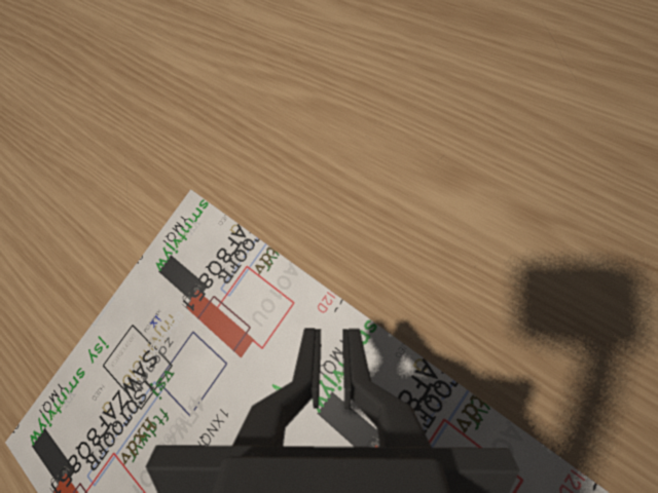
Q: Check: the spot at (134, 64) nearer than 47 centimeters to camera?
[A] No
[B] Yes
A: B
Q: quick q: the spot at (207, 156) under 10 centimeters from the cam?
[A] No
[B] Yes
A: A
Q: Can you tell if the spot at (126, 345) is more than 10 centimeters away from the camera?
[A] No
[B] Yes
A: B
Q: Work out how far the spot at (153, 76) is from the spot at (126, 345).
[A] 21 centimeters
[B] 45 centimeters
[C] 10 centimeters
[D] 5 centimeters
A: A
